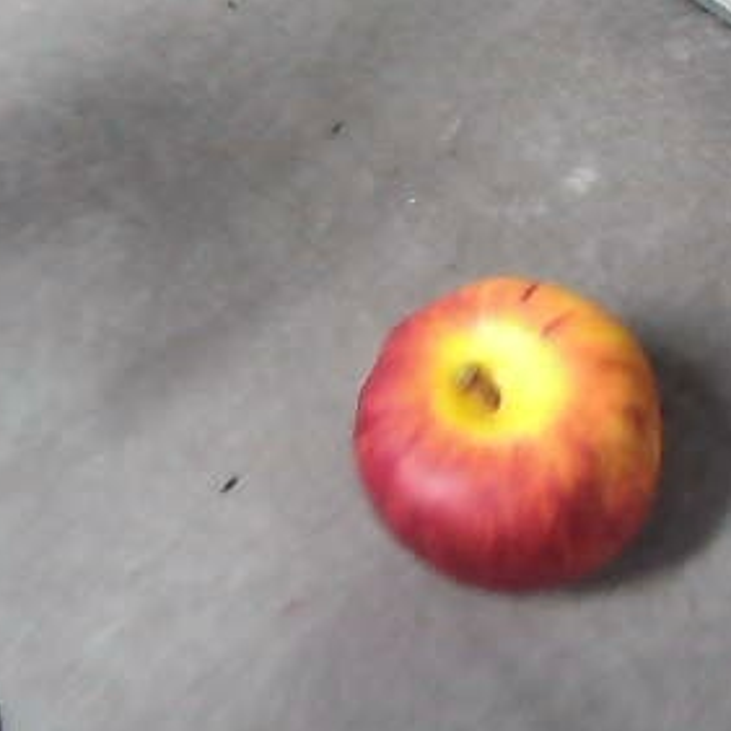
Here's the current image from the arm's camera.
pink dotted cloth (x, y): Can't see any pink dotted cloth
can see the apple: Yes
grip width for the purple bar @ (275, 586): Not visible
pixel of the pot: Not in frame
